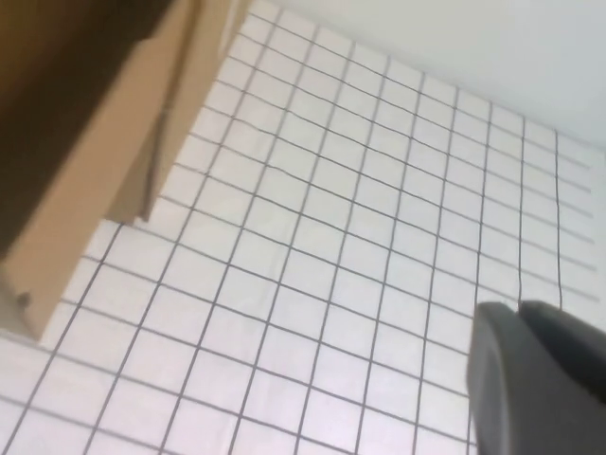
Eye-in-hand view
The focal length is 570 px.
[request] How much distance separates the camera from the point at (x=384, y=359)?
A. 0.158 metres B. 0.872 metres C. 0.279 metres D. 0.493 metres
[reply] D
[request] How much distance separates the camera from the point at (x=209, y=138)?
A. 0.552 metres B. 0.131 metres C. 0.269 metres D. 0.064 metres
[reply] A
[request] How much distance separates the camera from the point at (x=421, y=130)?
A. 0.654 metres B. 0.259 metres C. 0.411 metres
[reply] A
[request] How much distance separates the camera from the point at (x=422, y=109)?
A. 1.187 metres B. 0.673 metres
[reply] B
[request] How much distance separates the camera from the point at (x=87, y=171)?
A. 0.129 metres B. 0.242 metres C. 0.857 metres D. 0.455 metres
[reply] B
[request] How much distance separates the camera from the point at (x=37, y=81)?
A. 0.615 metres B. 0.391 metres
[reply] B
